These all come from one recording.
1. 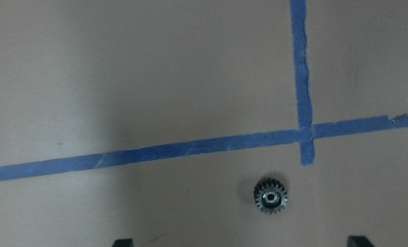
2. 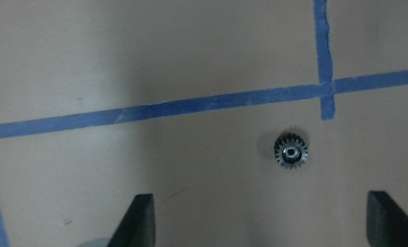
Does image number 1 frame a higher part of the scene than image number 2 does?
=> Yes
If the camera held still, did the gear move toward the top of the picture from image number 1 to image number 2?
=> Yes
